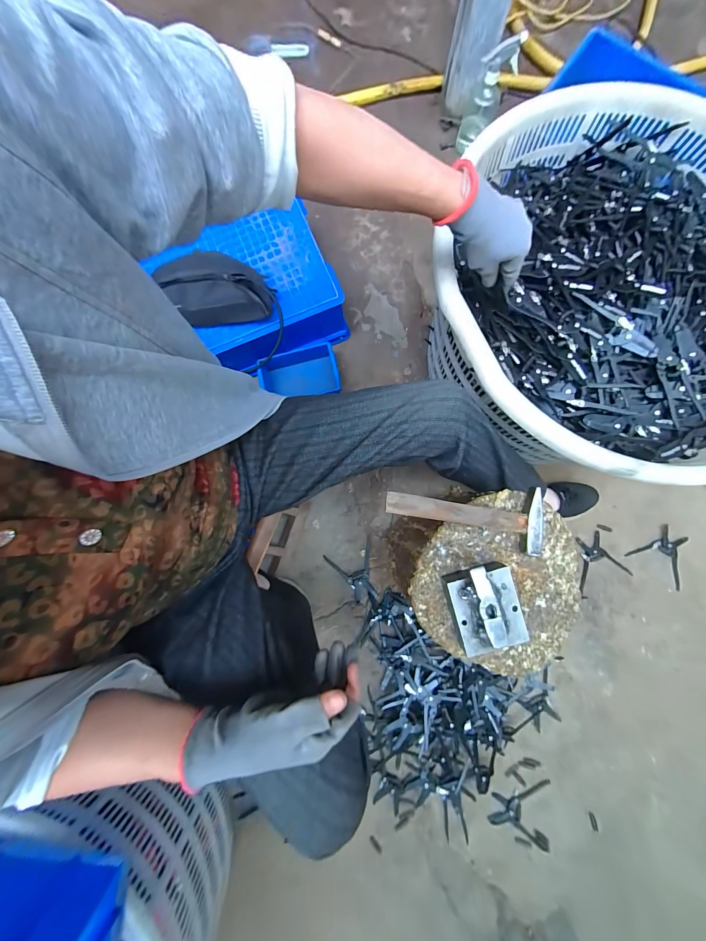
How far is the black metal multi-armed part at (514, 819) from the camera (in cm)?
64.8
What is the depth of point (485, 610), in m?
0.360
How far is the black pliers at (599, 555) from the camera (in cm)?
73.1
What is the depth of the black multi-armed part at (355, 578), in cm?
71.7
